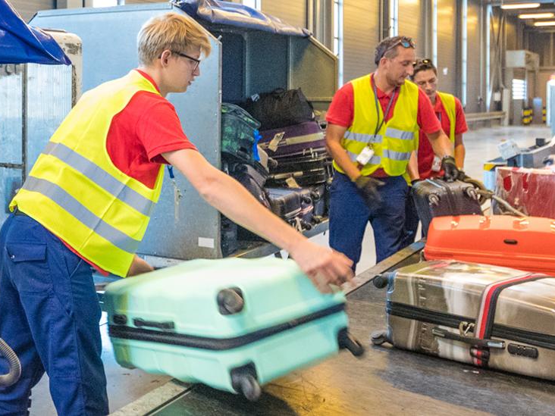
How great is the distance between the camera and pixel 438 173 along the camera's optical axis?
4.58 metres

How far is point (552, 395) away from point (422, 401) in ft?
1.20

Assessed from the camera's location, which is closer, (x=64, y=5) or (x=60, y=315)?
(x=60, y=315)

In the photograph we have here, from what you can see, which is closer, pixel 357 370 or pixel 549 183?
pixel 357 370

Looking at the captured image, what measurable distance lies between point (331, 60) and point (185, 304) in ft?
16.4

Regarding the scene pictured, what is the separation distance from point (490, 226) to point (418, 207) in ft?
2.46

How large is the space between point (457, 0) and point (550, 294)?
23.8m

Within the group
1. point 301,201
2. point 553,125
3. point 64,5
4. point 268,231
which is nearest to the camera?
point 268,231

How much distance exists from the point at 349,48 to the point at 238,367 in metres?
14.5

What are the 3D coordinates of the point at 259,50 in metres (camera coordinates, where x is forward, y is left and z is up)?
(6.33, 0.15, 1.32)

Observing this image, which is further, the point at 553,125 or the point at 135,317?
the point at 553,125

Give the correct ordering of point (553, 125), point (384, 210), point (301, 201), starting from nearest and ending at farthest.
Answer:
point (384, 210)
point (301, 201)
point (553, 125)

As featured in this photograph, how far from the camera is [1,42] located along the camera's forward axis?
2336mm

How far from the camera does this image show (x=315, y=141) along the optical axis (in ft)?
18.5

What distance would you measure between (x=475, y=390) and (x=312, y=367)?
19.2 inches

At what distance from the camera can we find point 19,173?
3.58m

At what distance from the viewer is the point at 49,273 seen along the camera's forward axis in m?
1.98

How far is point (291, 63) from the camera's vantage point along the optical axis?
6.31 m

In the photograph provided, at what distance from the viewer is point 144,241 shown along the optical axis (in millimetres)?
4386

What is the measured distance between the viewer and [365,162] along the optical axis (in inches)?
160

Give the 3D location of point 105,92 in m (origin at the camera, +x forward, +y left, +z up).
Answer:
(1.99, 0.45, 0.30)

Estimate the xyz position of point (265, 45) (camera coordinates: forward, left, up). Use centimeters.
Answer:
(633, 10, 136)

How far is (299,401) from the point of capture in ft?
6.68
